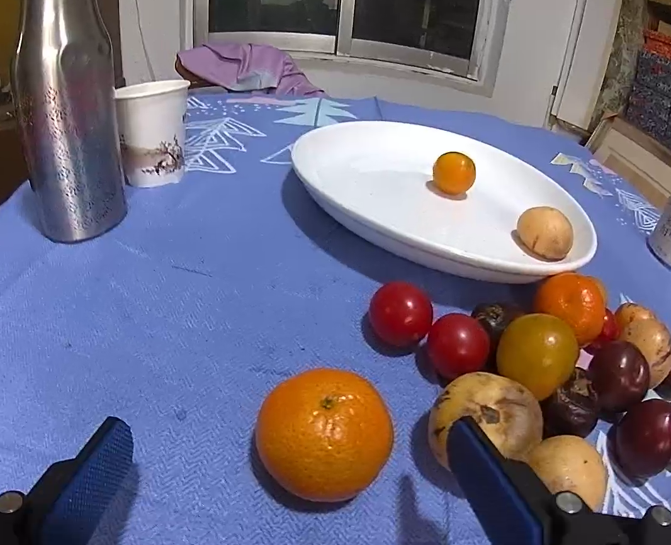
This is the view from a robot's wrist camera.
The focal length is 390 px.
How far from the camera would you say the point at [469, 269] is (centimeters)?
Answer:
20.6
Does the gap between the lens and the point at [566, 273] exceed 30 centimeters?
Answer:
No.
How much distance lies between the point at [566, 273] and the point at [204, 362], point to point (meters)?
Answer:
0.204
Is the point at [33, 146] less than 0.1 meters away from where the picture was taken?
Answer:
No.
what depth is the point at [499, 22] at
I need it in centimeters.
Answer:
118.3
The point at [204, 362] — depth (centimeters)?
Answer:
16.4
